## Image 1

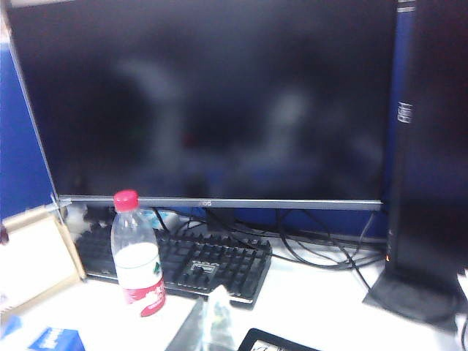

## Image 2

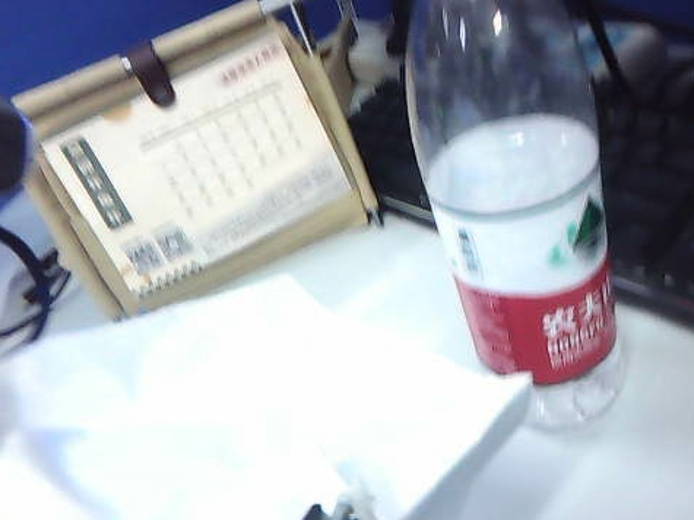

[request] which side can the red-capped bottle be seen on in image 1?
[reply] left
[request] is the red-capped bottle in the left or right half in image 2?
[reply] right
